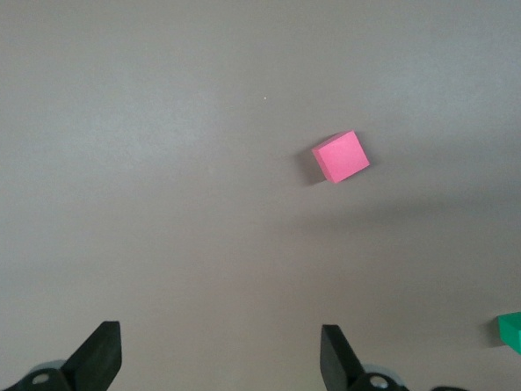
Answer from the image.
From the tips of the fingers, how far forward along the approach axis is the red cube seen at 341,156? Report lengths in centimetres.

Approx. 36.1 cm.

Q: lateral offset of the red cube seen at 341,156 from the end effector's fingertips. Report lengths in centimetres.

It's 15.9 cm to the right.

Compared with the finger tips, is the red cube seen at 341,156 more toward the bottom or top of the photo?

The red cube seen at 341,156 is nearer the top of the photo than the finger tips.

